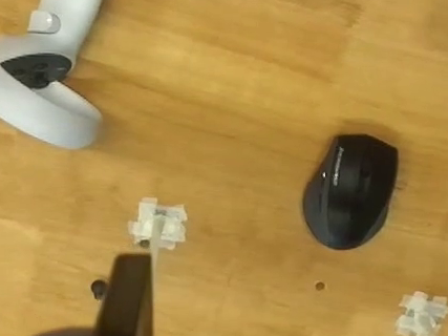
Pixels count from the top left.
If the picture were rotated 90 degrees to the left, would the mouse at (352, 192) sit below or above the white controller at (68, 23)?
=> above
Turn the photo upside down with a half-turn. Is the white controller at (68, 23) then to the right or left of the mouse at (352, 192)?
=> right
If you index the photo as a matrix with rows counted from the top, does the white controller at (68, 23) sit in a later row than the mouse at (352, 192)?
=> no
